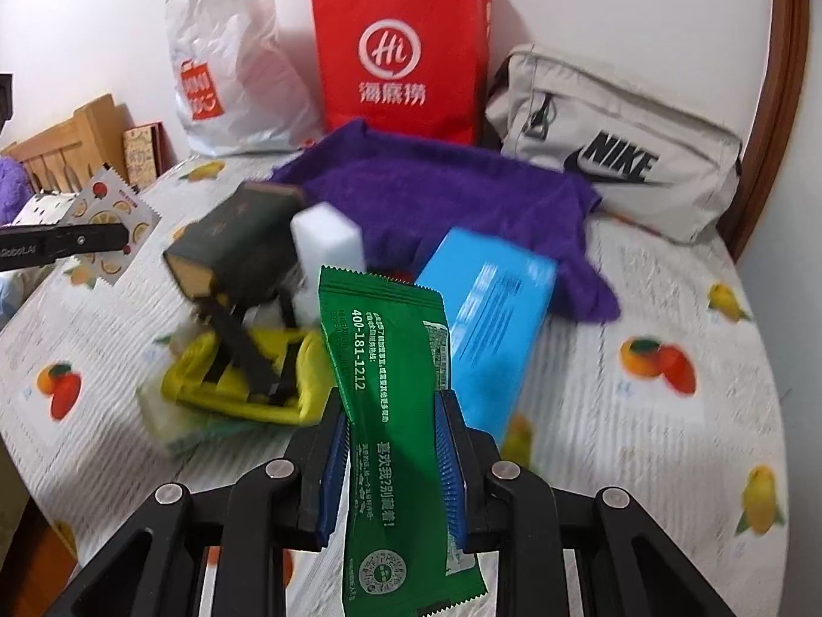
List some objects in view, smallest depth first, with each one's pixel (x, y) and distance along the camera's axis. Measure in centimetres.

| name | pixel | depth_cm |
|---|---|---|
| yellow plastic object | [184, 382] | 19.5 |
| blue box | [496, 293] | 22.5 |
| white Nike bag | [668, 170] | 32.6 |
| purple cloth | [405, 194] | 41.3 |

